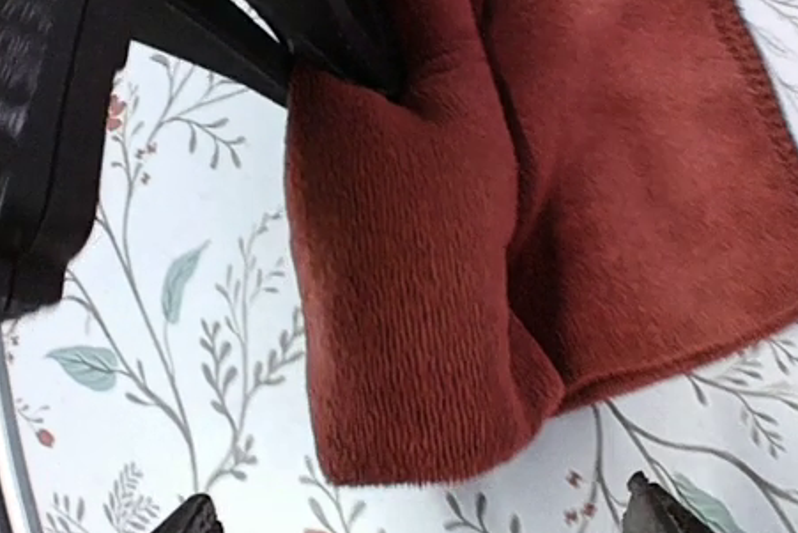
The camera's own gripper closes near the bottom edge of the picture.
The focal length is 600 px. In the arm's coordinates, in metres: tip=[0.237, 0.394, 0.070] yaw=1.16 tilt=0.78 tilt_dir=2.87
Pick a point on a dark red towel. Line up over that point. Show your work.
Dark red towel: pixel (581, 215)
Going straight down, the gripper lands at: (455, 483)
Offset right in the picture ≈ 0.037 m
Offset up in the picture ≈ 0.070 m
Picture right, in the arm's axes = (cos(yaw), sin(yaw)) = (cos(1.16), sin(1.16)) = (0.399, 0.917)
Picture up, in the arm's axes = (-sin(yaw), cos(yaw)) = (-0.917, 0.399)
Move = offset right · picture right + offset up · picture up = 0.037 · (0.399, 0.917) + 0.070 · (-0.917, 0.399) = (-0.049, 0.062) m
Target = tip + move = (0.237, 0.394) + (-0.049, 0.062) = (0.188, 0.456) m
Length of the move = √((-0.049)² + 0.062²) = 0.079 m
Lined up before moving (within 0.02 m)? 0.079 ≥ 0.02, so no
